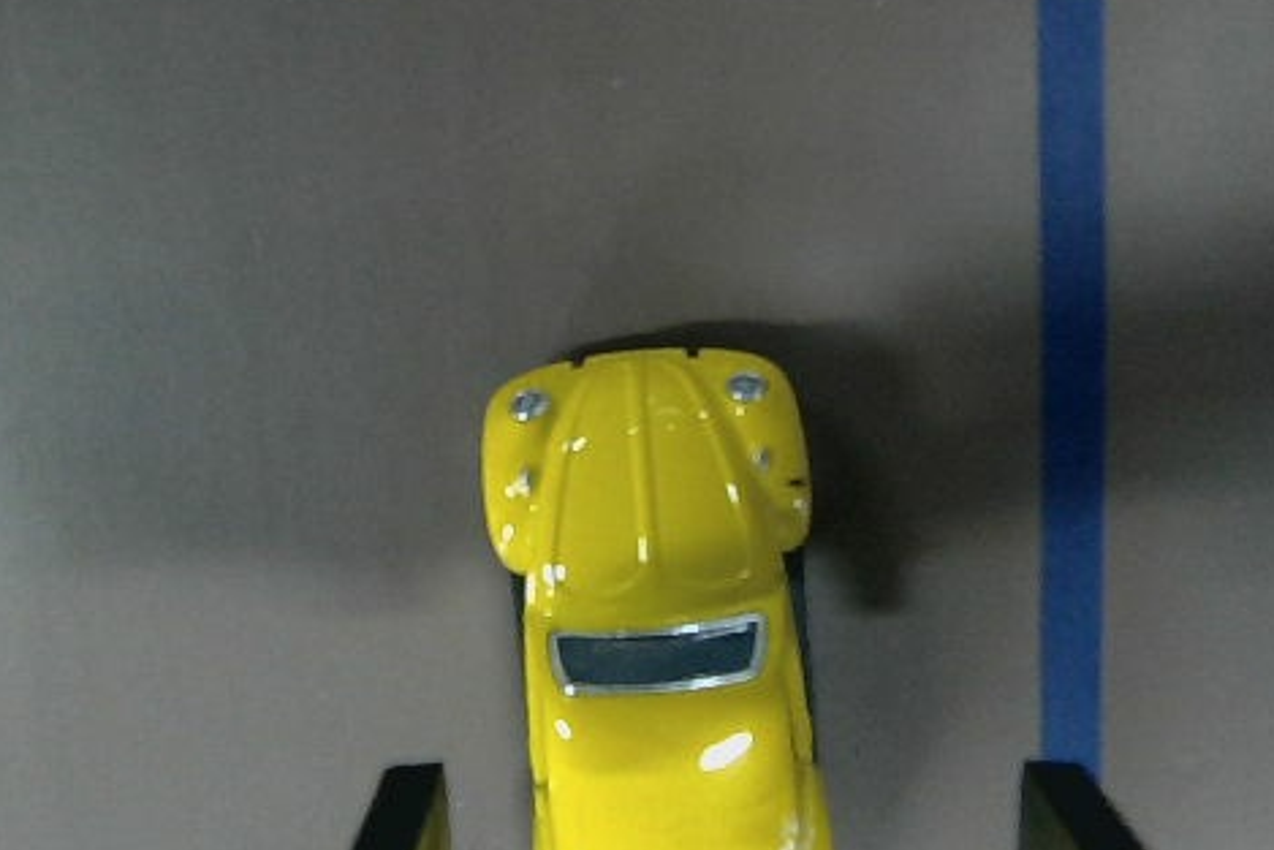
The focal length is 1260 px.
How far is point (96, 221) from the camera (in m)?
0.196
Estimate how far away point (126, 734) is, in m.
0.212
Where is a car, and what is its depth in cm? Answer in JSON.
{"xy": [647, 498], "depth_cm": 17.9}
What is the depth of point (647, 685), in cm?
17.7
